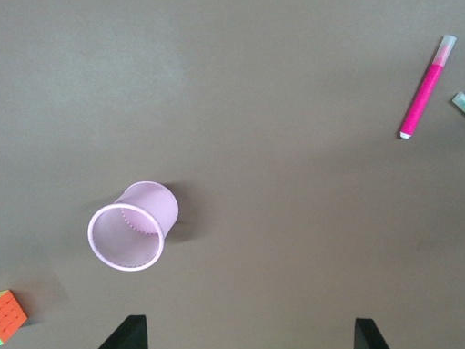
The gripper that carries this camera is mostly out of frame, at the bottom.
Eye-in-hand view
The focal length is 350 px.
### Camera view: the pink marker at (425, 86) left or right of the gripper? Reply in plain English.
In this image, the pink marker at (425, 86) sits on the gripper's right.

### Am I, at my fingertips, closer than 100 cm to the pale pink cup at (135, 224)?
yep

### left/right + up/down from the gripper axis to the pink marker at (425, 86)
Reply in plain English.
The alignment correction needed for the pink marker at (425, 86) in gripper coordinates is 20.7 cm right and 19.1 cm up.

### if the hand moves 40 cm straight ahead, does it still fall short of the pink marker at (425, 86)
nope

